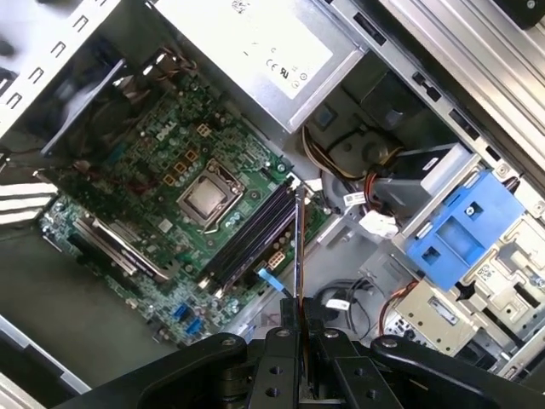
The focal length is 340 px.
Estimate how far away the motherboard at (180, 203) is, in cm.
39.7
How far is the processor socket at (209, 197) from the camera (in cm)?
38.0
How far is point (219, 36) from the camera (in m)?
0.231
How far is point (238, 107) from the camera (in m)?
0.363
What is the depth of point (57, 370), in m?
0.243
